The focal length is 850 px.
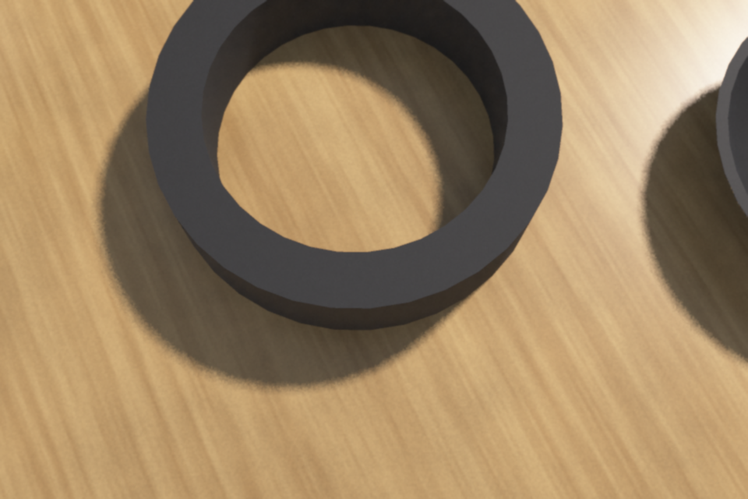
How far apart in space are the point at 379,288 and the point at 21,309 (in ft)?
0.312

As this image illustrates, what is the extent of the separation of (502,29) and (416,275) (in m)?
0.070

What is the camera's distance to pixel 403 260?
19.8 cm

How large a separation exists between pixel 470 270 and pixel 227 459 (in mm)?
75

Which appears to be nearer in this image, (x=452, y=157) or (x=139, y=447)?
(x=139, y=447)

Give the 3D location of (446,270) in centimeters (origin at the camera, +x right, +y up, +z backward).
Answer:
(1.7, -0.5, -19.8)

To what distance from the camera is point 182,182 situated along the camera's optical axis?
204 mm

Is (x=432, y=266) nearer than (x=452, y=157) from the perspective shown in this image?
Yes

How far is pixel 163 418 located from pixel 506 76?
0.396ft

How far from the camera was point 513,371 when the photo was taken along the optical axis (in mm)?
215

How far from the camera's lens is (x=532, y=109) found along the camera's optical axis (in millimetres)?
210

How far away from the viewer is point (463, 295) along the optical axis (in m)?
0.217

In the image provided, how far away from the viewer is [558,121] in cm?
20.9

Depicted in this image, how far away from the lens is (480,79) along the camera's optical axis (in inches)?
9.13

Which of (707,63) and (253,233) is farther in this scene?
(707,63)

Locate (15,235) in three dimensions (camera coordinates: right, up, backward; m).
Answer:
(-0.095, 0.004, -0.224)

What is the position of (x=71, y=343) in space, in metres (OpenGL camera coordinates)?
(-0.077, -0.024, -0.216)

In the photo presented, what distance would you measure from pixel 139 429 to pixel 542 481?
100 mm

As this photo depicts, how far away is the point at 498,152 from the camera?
8.73 inches

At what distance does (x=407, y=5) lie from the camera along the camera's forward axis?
0.755 feet

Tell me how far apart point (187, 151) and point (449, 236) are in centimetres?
6.7
